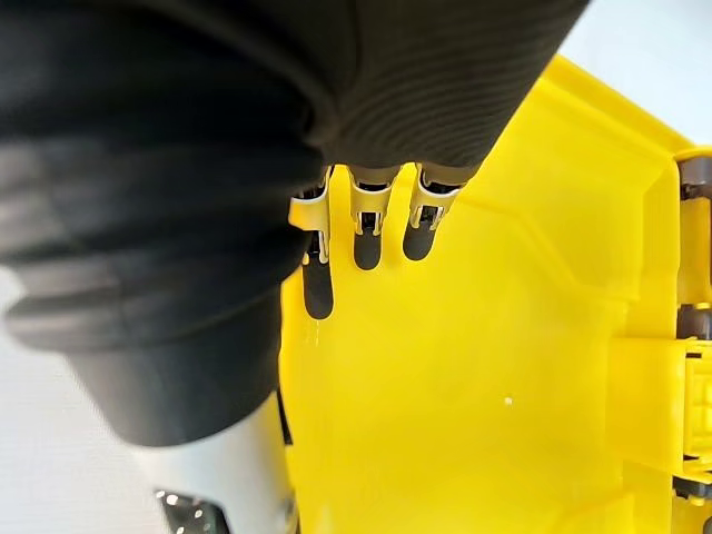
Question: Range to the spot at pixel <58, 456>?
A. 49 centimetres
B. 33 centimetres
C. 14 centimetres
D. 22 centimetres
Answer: C

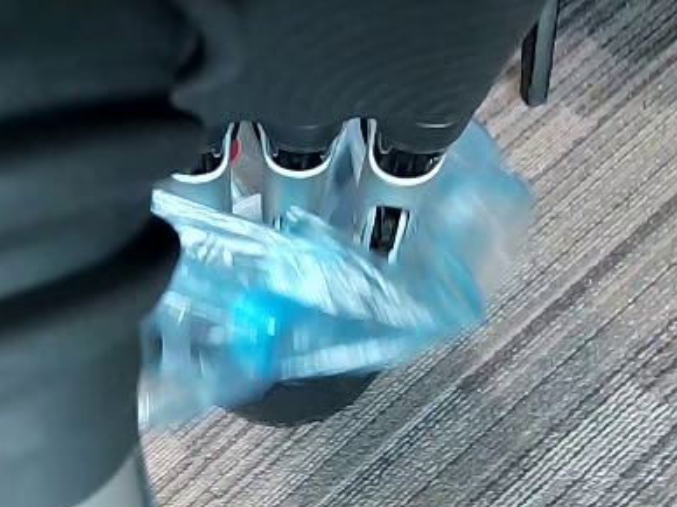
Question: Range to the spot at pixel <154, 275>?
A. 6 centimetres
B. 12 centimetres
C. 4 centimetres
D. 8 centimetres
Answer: A

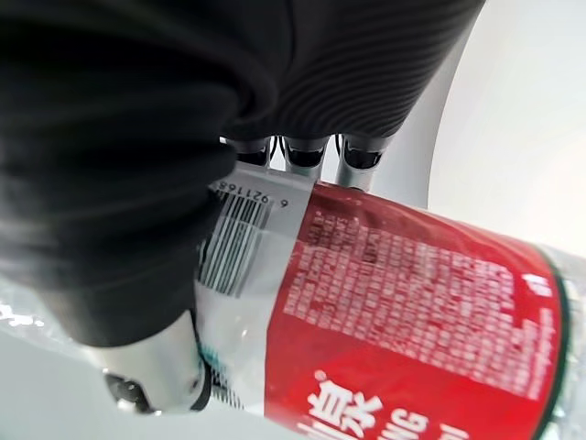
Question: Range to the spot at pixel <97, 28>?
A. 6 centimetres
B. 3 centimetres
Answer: B

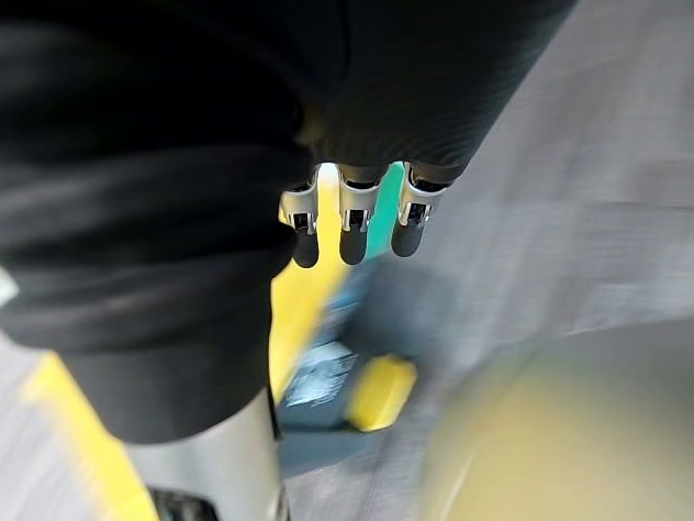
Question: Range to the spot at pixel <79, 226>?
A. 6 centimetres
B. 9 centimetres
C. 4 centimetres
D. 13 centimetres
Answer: C

